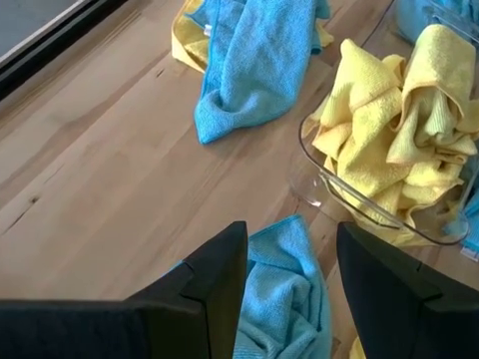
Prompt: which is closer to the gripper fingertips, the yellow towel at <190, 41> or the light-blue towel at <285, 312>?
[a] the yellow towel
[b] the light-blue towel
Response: b

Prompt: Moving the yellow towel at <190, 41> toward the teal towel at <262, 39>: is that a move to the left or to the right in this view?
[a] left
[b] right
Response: b

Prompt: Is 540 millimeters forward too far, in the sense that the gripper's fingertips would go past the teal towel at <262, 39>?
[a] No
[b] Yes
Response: b

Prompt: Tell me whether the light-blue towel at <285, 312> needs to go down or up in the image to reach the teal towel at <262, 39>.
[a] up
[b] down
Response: a

